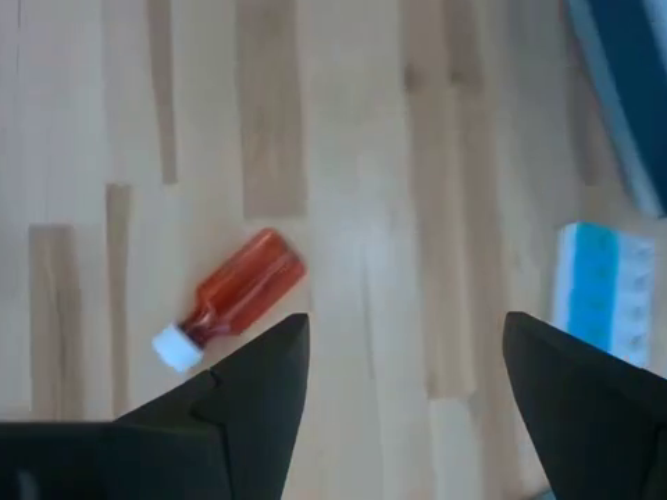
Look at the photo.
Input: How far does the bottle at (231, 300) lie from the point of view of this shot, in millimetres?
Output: Somewhere near 294 millimetres.
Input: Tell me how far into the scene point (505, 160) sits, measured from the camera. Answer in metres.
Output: 0.395 metres or so.
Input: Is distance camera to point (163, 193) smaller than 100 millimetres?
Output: no
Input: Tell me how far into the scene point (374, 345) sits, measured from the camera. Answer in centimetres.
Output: I'd estimate 34.6 centimetres.
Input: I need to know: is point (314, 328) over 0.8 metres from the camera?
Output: no
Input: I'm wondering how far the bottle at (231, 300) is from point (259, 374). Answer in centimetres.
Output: About 22.7 centimetres.
